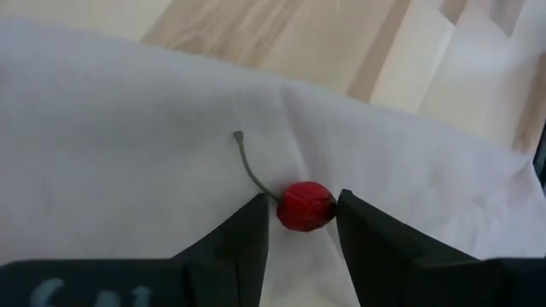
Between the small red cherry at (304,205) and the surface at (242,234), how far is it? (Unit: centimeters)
about 3.8 centimetres

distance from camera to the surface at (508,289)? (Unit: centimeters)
about 3.6 centimetres

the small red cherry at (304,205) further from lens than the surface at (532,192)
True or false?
false

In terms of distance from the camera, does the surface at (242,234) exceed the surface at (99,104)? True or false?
false

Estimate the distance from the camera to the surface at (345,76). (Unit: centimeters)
about 14.7 centimetres

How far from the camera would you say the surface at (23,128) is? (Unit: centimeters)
about 8.4 centimetres

